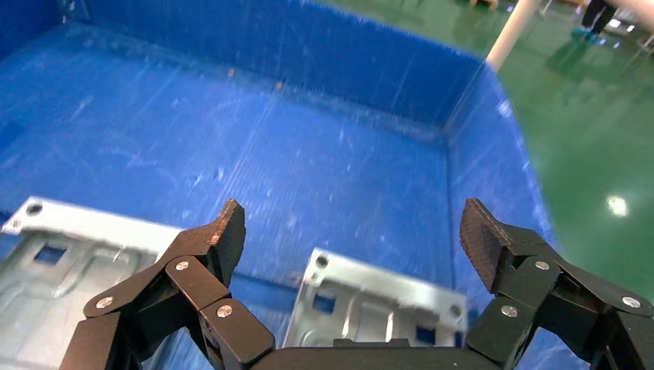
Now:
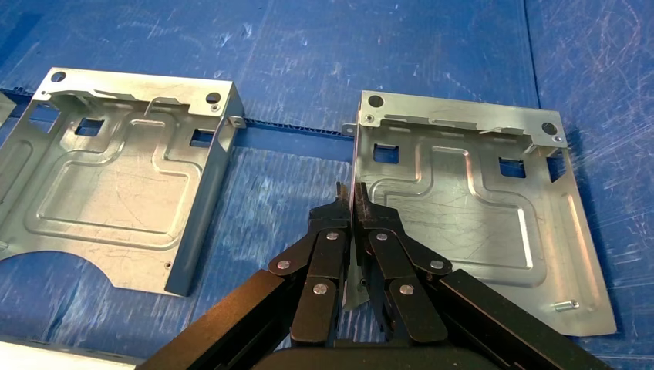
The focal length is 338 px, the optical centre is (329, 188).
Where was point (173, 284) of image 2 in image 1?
out of view
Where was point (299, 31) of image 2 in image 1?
[264, 181]
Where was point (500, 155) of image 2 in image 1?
[417, 321]
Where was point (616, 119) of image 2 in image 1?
hidden
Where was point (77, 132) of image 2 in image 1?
[35, 258]
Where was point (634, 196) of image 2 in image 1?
out of view
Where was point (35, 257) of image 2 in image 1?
out of view
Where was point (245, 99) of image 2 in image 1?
hidden
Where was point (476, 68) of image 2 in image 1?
[406, 233]
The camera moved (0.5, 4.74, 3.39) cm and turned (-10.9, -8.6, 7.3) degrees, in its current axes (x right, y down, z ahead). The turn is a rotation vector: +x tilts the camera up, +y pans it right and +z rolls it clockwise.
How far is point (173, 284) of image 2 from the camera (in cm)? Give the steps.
Match in image 1: out of view, so can't triangulate
Depth ≈ 13.0 cm
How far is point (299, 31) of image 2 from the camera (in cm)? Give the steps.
Match in image 1: (264, 181)
Lens distortion: small
Without the rotation = (264, 181) rotated by (10.9, 8.6, -7.3) degrees = (310, 122)
Disparity in y = 122 − 31 = 91 px
Pixels from centre = 122 − 188 = -66 px
Depth = (focal length × move down − pixels from centre × move ahead) / disparity = (338 × 4.74 − (-66) × 3.39) / 91 = (1602.12 − (-223.74)) / 91 = 1825.86 / 91 = 20.1 cm
